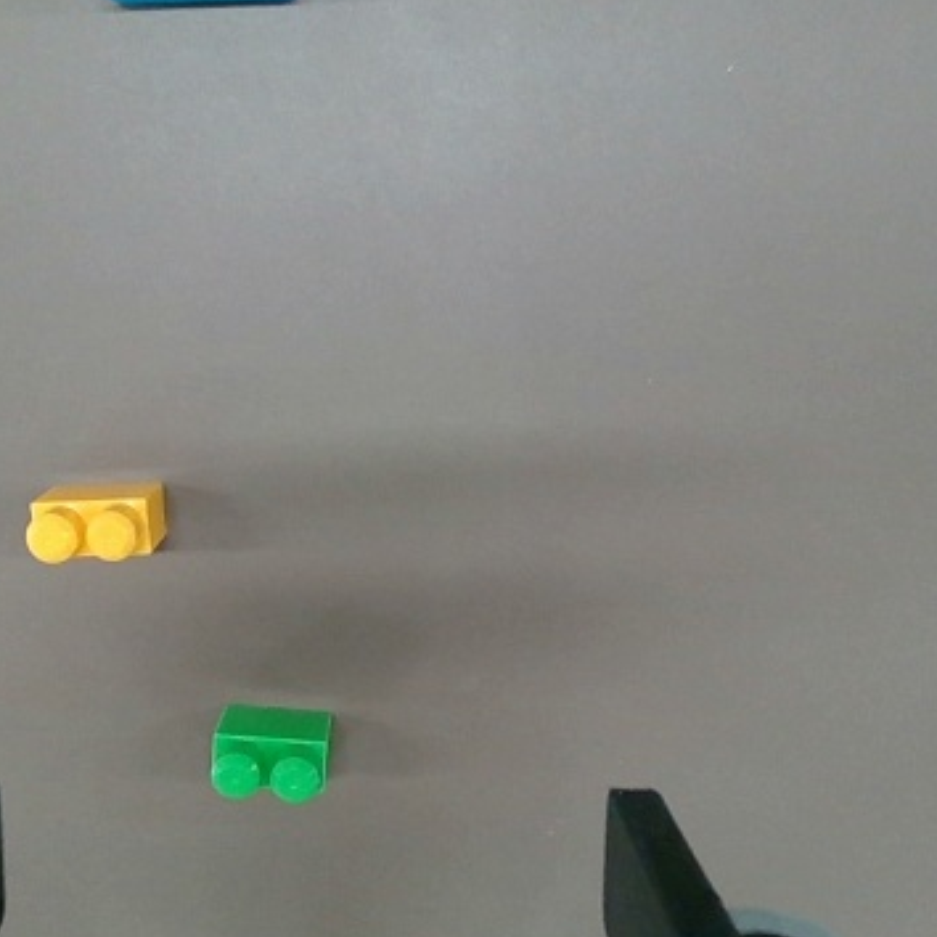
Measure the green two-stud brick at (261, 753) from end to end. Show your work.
True size: about 6.2 cm
Edge pixels: (212, 750), (325, 758)
Apparent size = sqrt((325 - 212)^2 + (758 - 750)^2) = 113 px
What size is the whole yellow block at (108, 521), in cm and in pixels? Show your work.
True size: about 6.9 cm
Edge pixels: (29, 526), (164, 519)
Apparent size = sqrt((164 - 29)^2 + (526 - 519)^2) = 135 px
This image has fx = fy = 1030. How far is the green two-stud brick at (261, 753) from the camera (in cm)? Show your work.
Distance = focal length * true size / apparent size = 1030 * 6.2 / 113 = 56.5 cm
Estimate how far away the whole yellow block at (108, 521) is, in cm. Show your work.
Distance = focal length * true size / apparent size = 1030 * 6.9 / 135 = 52.6 cm
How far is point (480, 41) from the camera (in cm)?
52.9
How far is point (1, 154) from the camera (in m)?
0.544
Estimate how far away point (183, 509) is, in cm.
57.5
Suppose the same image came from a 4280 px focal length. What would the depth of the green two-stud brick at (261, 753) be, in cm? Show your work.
Distance = focal length * true size / apparent size = 4280 * 6.2 / 113 = 234.8 cm
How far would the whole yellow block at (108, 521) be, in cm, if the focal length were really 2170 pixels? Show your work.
Distance = focal length * true size / apparent size = 2170 * 6.9 / 135 = 110.9 cm
